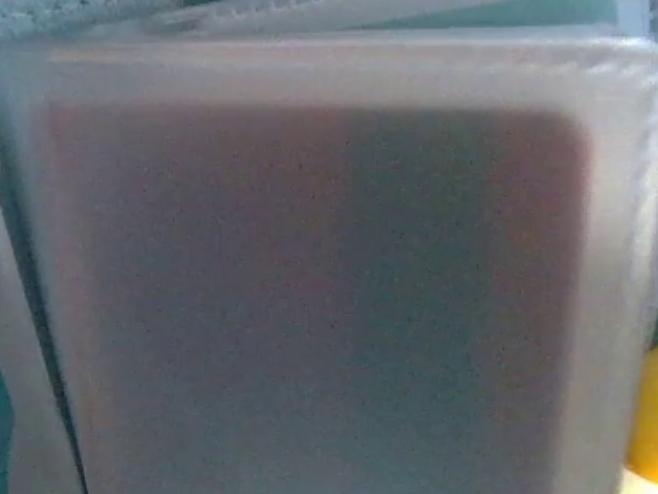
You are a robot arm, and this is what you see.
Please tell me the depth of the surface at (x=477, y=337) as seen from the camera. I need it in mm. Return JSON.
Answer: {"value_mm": 62}
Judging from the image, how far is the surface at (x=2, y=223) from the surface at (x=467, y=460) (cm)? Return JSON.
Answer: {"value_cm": 5.0}
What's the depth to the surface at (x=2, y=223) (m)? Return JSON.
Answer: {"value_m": 0.063}
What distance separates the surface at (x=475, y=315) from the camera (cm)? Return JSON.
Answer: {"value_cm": 6.1}
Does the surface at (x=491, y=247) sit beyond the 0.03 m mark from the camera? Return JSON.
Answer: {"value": true}
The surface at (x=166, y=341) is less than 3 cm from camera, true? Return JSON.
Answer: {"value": false}
